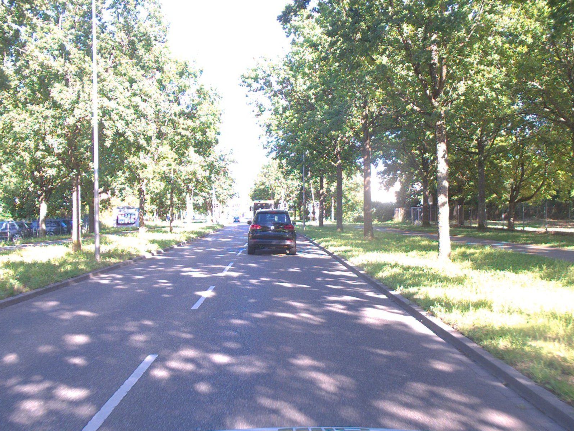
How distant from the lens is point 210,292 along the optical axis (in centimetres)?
1140

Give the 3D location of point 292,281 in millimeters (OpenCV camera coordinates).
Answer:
(126, 1424, 13223)

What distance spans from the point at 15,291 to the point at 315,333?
6789 millimetres

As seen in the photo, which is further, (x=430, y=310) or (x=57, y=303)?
(x=57, y=303)

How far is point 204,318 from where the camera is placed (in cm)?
856

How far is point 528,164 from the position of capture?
39871 mm

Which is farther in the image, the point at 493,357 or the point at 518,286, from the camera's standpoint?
the point at 518,286

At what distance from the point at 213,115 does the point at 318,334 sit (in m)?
30.8

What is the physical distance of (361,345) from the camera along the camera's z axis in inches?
270

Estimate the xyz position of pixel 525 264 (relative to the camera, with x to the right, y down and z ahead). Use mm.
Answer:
(5872, 1136, 14188)

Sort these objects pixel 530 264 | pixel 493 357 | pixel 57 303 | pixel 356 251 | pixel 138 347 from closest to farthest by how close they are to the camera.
pixel 493 357 < pixel 138 347 < pixel 57 303 < pixel 530 264 < pixel 356 251

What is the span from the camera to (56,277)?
13737 mm

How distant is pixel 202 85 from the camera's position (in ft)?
106

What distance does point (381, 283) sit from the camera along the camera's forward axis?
12116 mm

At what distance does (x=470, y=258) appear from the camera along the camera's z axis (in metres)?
17.1

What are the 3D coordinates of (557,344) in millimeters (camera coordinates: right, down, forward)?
(2749, 1244, 5858)

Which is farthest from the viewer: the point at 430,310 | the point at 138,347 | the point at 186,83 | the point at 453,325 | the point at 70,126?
the point at 186,83

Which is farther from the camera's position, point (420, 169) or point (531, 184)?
point (420, 169)

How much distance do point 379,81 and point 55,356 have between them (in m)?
13.7

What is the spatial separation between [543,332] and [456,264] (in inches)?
342

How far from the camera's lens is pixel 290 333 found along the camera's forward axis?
7.47 m

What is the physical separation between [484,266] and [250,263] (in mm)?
6820

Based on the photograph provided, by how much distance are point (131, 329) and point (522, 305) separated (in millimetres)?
5484
